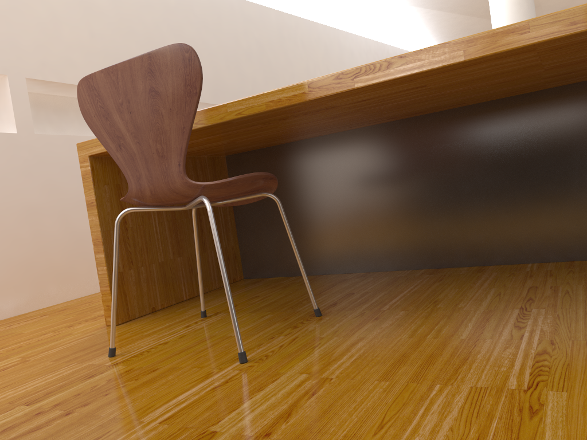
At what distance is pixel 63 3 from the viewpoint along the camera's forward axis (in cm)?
255

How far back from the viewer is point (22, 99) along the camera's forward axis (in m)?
2.31

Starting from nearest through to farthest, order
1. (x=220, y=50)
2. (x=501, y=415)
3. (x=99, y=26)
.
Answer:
(x=501, y=415)
(x=99, y=26)
(x=220, y=50)

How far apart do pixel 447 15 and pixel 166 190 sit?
7309 mm

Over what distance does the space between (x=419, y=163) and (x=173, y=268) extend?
3.23ft

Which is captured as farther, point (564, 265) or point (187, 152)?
point (187, 152)

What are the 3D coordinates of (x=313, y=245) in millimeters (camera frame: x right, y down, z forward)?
(81, 105, 2090)

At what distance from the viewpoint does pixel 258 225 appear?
7.26 feet

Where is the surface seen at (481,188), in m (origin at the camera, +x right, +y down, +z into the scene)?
(0.64, -0.11, 1.74)

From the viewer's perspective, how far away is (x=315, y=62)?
5.01 meters

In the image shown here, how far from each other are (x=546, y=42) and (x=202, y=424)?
930 millimetres

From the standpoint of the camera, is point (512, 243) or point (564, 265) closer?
point (564, 265)

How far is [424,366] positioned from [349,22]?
5.98 metres

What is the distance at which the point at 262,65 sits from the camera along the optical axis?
4136 millimetres

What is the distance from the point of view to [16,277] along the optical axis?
2.20m

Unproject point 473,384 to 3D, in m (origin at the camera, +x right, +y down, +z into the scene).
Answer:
(0.28, 0.26, 0.80)

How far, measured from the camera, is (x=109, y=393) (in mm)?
1005

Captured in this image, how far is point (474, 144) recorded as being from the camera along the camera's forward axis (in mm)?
1737

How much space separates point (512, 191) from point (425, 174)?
30 centimetres

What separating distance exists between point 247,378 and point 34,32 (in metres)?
2.17

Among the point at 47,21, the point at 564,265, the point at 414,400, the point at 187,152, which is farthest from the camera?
the point at 47,21

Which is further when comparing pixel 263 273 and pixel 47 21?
pixel 47 21

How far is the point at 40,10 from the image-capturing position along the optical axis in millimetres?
2432
